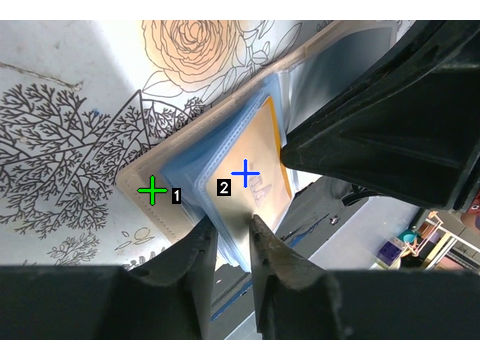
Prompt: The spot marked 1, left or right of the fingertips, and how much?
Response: Left: 34 mm.

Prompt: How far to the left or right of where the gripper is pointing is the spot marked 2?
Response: Right: 7 mm.

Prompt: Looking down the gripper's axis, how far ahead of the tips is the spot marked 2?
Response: About 7 mm.

